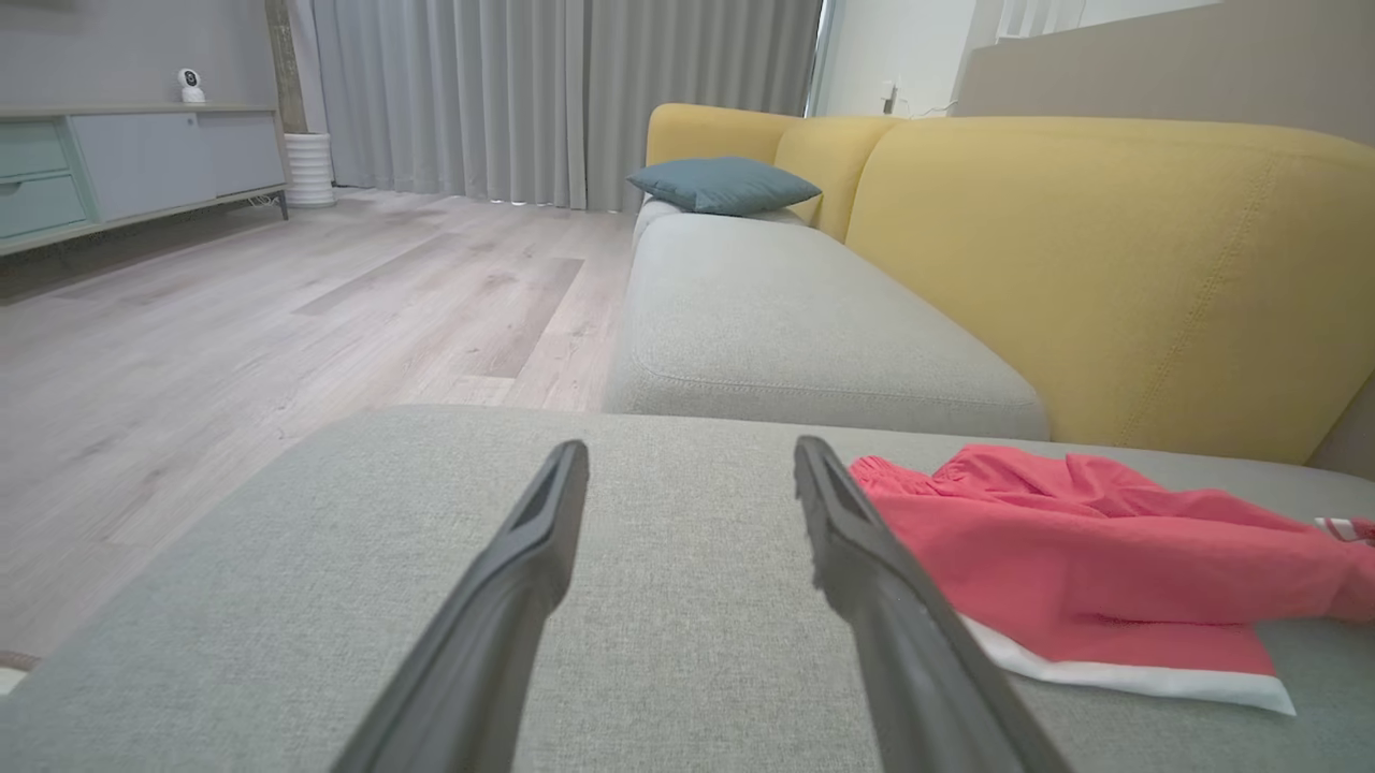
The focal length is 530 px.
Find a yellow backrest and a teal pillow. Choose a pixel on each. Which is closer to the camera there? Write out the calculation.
Yellow backrest: at (1143, 250), depth: about 58.9 cm
Teal pillow: at (713, 186), depth: about 158.4 cm
Comparison: 58.9 < 158.4
Closer: yellow backrest
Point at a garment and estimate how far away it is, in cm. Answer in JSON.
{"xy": [1110, 575], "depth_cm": 24.3}
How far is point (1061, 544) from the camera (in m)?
0.238
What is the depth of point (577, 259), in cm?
233.9
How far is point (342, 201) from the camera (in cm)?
298.6
